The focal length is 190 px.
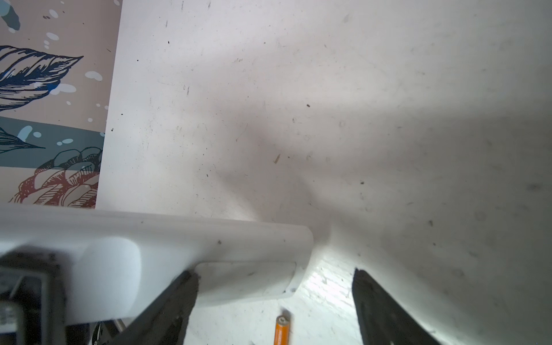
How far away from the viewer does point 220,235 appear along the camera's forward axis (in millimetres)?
99

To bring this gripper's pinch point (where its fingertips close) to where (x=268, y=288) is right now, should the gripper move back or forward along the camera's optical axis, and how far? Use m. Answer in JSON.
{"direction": "forward", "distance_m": 0.021}

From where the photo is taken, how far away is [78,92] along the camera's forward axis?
410 mm

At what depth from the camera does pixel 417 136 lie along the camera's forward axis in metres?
0.111

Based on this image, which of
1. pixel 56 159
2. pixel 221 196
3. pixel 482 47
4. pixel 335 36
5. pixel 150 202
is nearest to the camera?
pixel 482 47

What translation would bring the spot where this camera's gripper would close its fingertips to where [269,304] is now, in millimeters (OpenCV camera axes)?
(-4, 53, 64)

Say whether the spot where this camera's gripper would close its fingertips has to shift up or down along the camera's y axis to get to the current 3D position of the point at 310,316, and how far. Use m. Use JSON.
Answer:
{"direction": "down", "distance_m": 0.049}

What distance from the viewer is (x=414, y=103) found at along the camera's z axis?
0.112m

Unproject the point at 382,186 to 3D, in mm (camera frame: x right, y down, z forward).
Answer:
(66, 10, 119)

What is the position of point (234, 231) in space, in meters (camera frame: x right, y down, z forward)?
(-0.021, 0.031, 0.103)

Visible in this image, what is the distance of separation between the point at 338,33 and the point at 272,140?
0.088 meters

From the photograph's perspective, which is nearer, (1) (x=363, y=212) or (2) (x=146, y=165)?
(1) (x=363, y=212)

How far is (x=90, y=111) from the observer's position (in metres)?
0.430

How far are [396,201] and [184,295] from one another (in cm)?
11.9

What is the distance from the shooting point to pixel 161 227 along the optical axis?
0.088 m

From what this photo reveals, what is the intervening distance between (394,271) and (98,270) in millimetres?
146

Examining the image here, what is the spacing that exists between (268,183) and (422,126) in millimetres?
111

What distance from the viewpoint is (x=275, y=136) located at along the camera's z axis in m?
0.165

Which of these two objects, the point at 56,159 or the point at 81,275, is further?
the point at 56,159

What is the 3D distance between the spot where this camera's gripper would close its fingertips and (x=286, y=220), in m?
0.063

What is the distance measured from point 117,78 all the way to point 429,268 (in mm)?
524

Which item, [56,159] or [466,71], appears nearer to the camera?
[466,71]

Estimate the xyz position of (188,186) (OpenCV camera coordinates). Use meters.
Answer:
(-0.103, 0.019, 0.230)

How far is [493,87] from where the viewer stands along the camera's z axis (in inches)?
3.75

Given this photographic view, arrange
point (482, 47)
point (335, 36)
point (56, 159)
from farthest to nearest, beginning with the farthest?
point (56, 159)
point (335, 36)
point (482, 47)

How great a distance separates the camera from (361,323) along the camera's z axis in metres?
0.087

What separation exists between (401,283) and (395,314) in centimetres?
5.7
